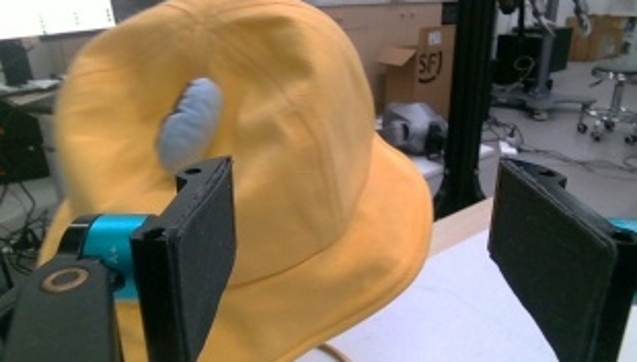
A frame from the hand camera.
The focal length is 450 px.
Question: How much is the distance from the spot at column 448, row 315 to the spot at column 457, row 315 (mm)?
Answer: Straight line: 8 mm.

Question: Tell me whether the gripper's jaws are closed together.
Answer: No, the gripper's jaws are apart.

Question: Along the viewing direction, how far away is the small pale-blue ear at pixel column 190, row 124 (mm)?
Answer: 169 mm, roughly.

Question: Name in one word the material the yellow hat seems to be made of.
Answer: Fabric

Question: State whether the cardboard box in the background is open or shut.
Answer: Open

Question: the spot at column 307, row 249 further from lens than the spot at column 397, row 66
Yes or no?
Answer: No.

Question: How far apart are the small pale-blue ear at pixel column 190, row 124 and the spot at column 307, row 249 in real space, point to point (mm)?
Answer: roughly 68 mm

